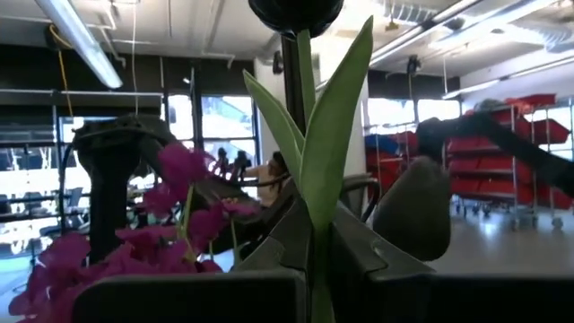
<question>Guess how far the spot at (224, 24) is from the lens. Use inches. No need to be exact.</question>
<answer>147 inches</answer>
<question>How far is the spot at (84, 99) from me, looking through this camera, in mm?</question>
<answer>3936 millimeters</answer>
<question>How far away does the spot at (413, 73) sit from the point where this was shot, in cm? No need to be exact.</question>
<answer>510 centimeters</answer>
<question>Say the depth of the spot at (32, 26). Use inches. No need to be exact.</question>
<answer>133 inches</answer>
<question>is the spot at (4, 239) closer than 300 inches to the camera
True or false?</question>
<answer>true</answer>
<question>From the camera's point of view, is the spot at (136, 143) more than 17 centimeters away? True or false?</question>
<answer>true</answer>
